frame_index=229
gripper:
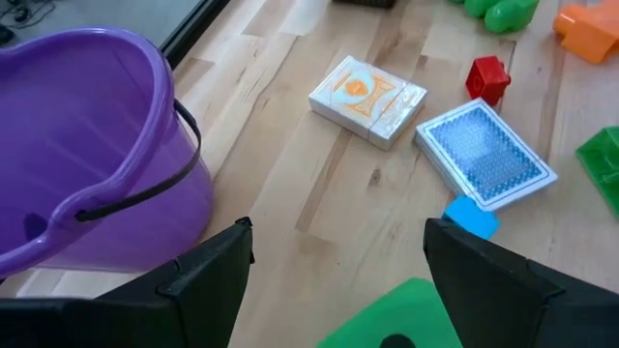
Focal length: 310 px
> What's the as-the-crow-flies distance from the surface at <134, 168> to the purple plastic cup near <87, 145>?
about 16.3 cm
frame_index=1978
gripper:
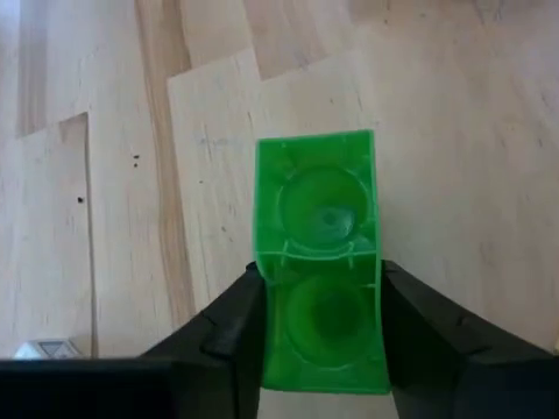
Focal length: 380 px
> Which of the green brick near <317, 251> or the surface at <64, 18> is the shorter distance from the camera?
the green brick near <317, 251>
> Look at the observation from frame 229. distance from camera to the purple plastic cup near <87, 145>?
about 26.7 cm
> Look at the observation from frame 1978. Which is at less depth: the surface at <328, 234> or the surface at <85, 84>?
the surface at <328, 234>
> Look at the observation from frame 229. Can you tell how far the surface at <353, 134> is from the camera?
about 29.7 cm
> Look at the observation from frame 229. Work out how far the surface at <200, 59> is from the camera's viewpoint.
about 38.4 cm
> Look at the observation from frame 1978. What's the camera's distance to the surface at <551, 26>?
about 13.1 cm
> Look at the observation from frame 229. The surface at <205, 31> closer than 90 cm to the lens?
yes
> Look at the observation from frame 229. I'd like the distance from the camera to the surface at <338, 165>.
about 28.4 cm
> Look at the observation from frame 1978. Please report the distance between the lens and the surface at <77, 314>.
about 15.3 cm
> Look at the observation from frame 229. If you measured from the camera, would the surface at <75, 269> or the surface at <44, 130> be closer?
the surface at <75, 269>
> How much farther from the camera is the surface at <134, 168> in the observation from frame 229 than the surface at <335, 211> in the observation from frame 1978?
4.7 cm
